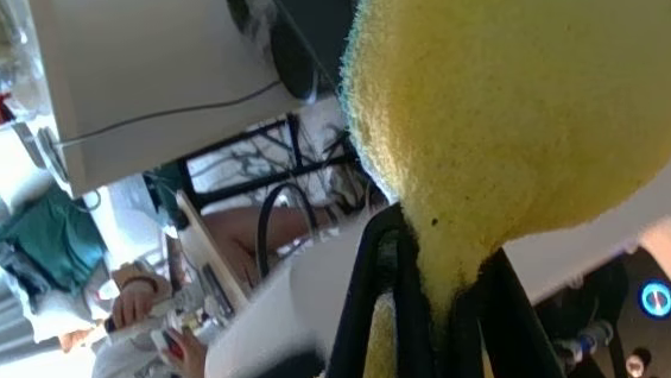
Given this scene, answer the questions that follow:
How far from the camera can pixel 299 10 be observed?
19.54 inches

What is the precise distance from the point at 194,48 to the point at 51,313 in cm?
284.4

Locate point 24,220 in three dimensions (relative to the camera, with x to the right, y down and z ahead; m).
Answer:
(-1.684, 0.178, 4.186)

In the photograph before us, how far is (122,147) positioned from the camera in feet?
5.422

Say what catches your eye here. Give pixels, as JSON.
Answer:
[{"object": "sponge", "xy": [512, 48]}]

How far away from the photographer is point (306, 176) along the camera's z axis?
2394 mm

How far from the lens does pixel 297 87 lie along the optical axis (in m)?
1.801

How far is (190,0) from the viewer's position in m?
1.889

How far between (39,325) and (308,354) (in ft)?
14.172

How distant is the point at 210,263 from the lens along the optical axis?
74.63 inches

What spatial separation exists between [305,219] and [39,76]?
3.617ft

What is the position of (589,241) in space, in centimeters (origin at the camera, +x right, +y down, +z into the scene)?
(9.0, 1.9, 26.7)

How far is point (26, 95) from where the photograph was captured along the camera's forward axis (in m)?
1.547

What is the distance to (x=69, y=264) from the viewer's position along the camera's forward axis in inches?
163.19
